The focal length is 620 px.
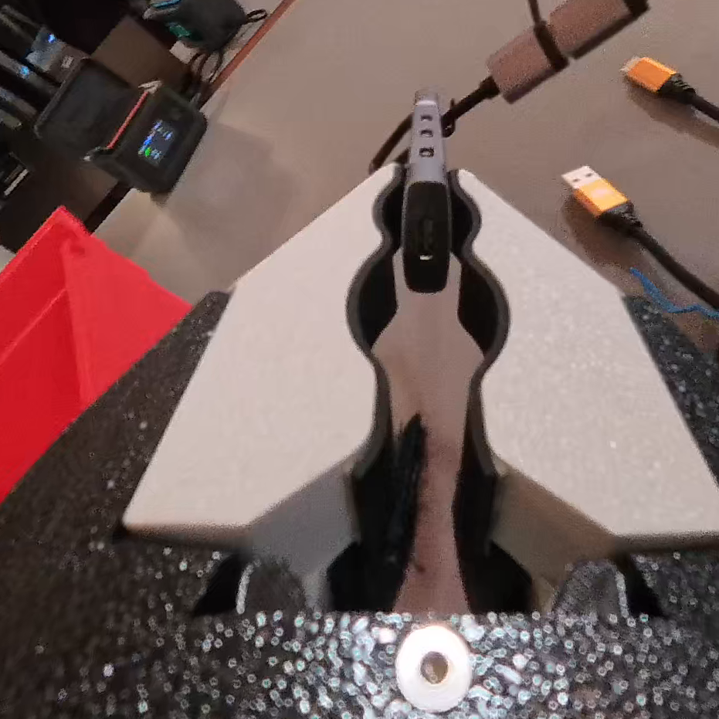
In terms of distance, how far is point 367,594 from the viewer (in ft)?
0.768

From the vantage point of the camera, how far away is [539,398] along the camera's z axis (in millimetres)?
79

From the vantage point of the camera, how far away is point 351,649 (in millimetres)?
57

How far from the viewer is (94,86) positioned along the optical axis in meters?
0.482

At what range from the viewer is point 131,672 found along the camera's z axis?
0.190 ft

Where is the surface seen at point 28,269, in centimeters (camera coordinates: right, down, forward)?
(-15.4, -4.8, 31.5)

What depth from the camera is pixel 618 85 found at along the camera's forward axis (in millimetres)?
240

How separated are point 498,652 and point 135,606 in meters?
0.033

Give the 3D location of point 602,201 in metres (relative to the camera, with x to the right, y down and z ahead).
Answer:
(0.092, -0.060, 0.215)

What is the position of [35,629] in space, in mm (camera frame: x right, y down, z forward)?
(-28, 22, 65)

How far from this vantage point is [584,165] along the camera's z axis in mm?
239

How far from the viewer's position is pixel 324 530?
75 mm

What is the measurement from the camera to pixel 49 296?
12.90 inches
